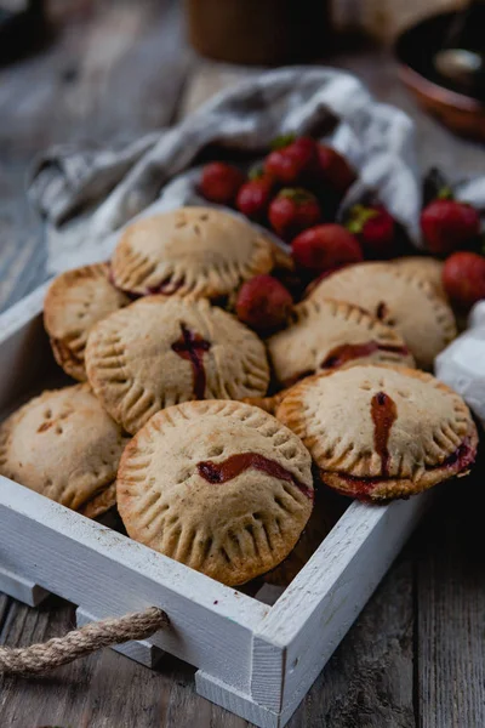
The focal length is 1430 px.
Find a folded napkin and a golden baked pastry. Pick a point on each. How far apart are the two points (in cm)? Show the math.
Folded napkin: pixel (233, 129), depth ≈ 79.0 cm
Golden baked pastry: pixel (381, 430), depth ≈ 57.1 cm
Offset across the image ≈ 16.8 cm
Depth offset = 79.0 - 57.1 = 21.9 cm
Distance = √(offset across the image² + depth offset²) = √(16.8² + 21.9²) = 27.6 cm
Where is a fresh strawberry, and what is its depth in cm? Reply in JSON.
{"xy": [325, 249], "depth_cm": 68.8}
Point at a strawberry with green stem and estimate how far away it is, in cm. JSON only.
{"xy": [374, 231], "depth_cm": 71.8}
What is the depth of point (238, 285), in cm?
64.9
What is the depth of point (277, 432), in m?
0.569
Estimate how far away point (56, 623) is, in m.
0.583
